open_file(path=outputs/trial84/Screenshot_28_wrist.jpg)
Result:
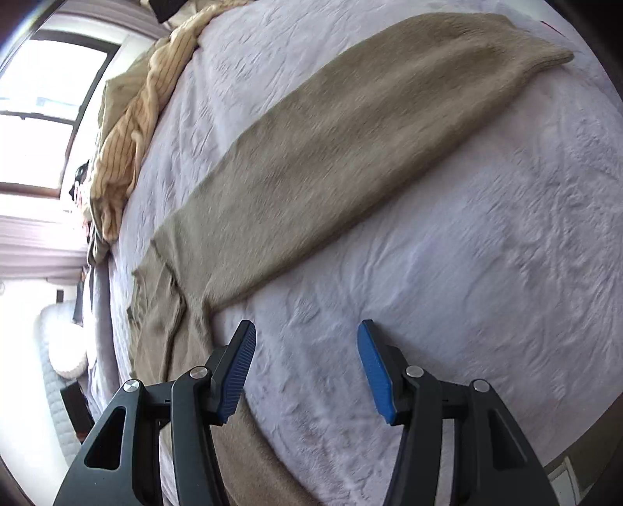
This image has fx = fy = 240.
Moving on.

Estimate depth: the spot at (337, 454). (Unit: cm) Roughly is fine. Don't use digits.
twelve centimetres

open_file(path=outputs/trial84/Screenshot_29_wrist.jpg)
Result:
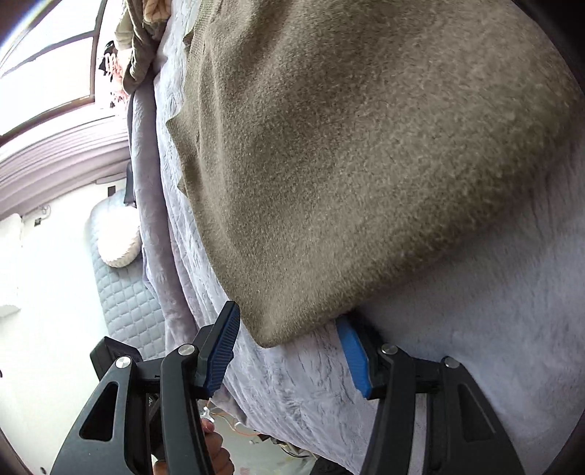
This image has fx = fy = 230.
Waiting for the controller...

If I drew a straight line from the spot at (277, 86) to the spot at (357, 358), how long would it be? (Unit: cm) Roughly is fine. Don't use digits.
eleven centimetres

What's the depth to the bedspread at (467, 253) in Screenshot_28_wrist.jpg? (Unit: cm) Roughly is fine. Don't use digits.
nine centimetres

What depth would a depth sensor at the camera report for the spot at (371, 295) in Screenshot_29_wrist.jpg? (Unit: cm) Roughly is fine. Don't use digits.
seven centimetres

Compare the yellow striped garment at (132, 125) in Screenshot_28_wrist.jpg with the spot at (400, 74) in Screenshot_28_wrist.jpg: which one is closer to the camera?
the spot at (400, 74) in Screenshot_28_wrist.jpg

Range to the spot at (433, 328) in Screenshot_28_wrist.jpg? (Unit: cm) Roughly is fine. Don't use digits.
ten centimetres

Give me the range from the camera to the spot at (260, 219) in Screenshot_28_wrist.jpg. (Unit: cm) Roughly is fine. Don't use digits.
eighteen centimetres

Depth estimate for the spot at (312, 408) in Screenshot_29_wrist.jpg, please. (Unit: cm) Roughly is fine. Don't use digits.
sixteen centimetres

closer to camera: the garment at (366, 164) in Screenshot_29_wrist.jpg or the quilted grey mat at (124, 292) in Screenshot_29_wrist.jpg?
the garment

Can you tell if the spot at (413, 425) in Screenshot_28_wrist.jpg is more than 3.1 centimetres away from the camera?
yes

